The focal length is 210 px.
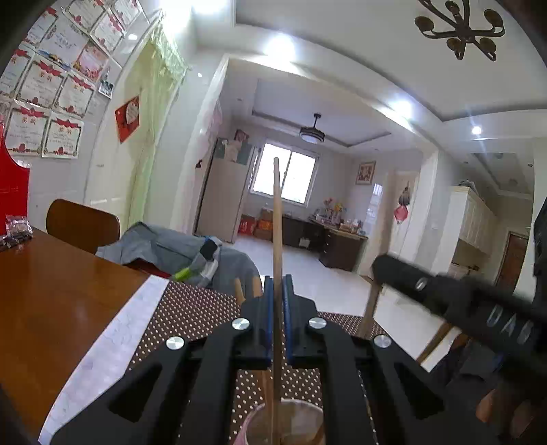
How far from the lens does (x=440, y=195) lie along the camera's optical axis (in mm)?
2085

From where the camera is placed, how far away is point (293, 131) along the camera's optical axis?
3.576 m

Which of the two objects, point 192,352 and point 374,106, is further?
point 374,106

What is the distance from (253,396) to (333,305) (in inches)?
74.98

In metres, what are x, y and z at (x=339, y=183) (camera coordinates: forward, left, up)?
(4.045, -1.284, 0.904)

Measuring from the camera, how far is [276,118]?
3.250m

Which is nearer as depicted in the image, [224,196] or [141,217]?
[141,217]

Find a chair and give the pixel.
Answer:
(82, 224)

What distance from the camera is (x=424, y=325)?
175.6cm

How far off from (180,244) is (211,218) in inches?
105.68

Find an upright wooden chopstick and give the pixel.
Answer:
[277, 219]

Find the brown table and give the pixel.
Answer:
(51,291)

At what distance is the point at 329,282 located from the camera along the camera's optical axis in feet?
8.484

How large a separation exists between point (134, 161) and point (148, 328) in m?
1.754

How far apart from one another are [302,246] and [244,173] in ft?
5.994

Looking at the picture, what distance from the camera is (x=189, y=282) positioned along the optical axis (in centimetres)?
49.2

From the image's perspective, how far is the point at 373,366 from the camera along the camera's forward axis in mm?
54

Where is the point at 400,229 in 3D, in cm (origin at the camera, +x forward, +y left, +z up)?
(252.8, -170.7, -1.7)

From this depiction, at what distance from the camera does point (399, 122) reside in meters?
1.903

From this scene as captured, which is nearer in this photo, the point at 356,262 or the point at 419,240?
the point at 419,240
